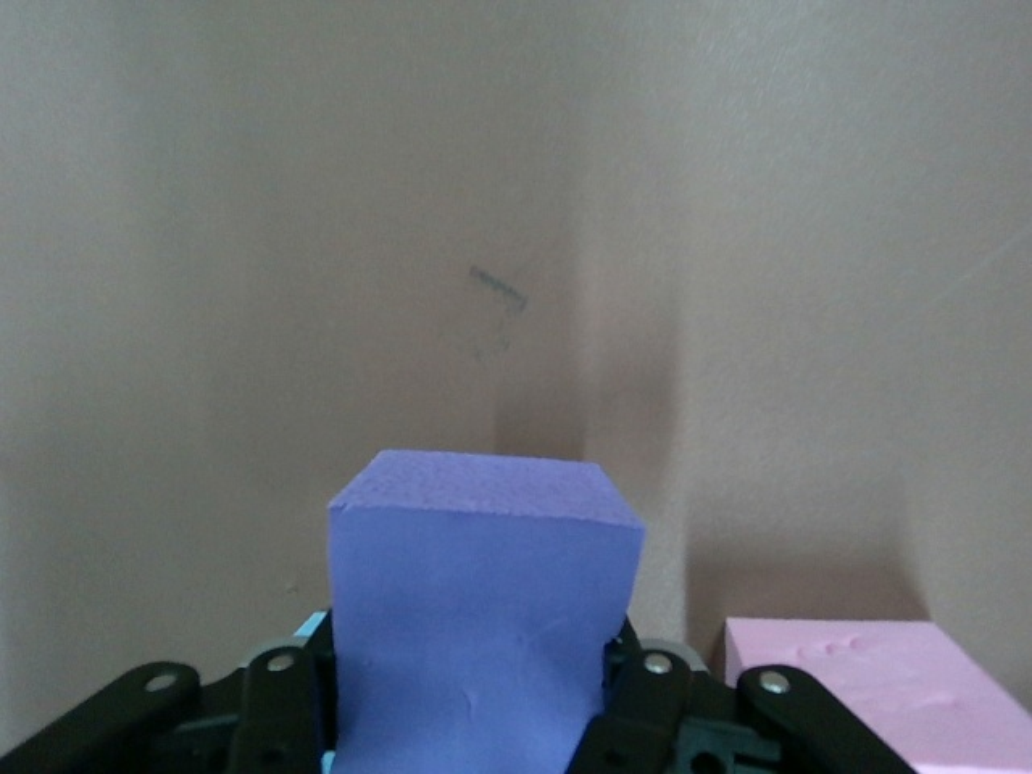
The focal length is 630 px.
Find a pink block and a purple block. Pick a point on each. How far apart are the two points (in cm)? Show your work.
Pink block: pixel (908, 681), depth ~ 15.6 cm
Purple block: pixel (481, 571), depth ~ 11.8 cm
Difference in the image plane ~ 11.2 cm
Depth difference = 15.6 - 11.8 = 3.8 cm
Distance = sqrt(difference in the image plane**2 + depth difference**2) = sqrt(11.2**2 + 3.8**2) = 11.8 cm
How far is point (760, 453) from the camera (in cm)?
18.3
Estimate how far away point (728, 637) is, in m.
0.19
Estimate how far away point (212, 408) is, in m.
0.20
